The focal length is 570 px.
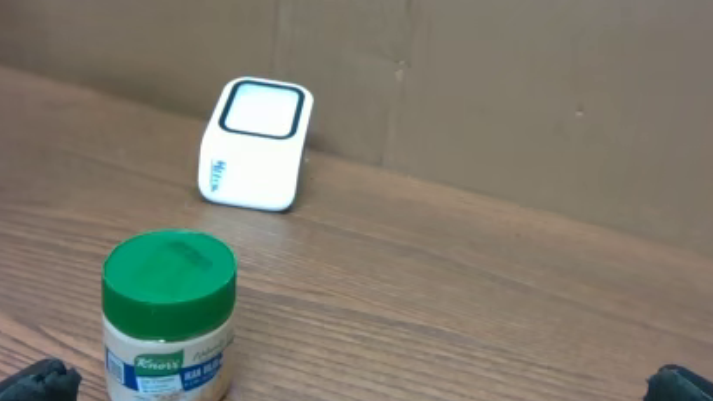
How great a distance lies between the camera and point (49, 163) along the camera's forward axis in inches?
21.71

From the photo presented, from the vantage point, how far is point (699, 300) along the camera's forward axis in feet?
1.622

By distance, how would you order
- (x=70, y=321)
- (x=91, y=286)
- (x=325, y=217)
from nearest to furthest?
(x=70, y=321), (x=91, y=286), (x=325, y=217)

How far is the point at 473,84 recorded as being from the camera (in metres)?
0.593

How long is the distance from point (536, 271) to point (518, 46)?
0.228m

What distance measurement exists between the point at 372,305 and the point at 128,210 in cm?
23.3

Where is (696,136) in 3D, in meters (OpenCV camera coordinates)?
(0.336, -0.063, 0.542)

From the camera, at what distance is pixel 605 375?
1.275 feet

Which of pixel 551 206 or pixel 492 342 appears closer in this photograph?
pixel 492 342

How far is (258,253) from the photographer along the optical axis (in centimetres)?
46.3

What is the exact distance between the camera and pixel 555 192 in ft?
2.001

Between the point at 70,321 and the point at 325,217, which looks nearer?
the point at 70,321

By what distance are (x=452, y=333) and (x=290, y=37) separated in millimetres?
392

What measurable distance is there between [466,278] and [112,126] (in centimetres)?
43.8

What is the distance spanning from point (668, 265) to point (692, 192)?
8.3cm

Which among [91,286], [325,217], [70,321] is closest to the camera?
[70,321]

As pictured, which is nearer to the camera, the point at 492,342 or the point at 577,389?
the point at 577,389

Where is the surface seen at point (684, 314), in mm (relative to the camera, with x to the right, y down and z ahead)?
(278, 97, 470)

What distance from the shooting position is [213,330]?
0.924 feet

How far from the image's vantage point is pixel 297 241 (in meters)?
0.488

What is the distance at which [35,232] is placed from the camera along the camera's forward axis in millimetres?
445

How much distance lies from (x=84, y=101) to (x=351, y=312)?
49.0 cm

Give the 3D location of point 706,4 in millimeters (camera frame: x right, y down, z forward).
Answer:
(320, -179, 497)
